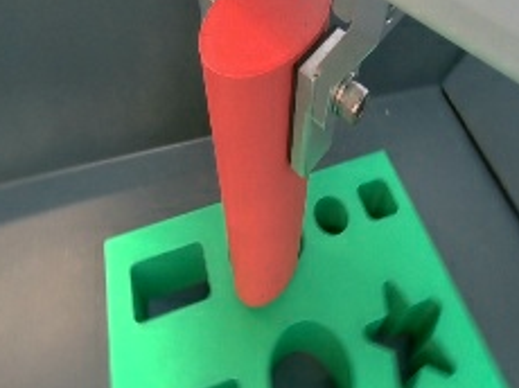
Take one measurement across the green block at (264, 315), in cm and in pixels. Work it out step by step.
True size ≈ 23.6 cm
Edge pixels: (109, 315), (470, 315)
Apparent size = 470 − 109 = 361 px
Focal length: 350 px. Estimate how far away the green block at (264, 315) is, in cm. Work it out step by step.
Depth = focal length × true size / apparent size = 350 × 23.6 / 361 = 22.9 cm
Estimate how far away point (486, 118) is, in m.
0.349
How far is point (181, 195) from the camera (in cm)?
33.1
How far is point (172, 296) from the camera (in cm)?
28.4
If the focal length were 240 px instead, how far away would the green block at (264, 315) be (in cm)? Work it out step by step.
Depth = focal length × true size / apparent size = 240 × 23.6 / 361 = 15.7 cm
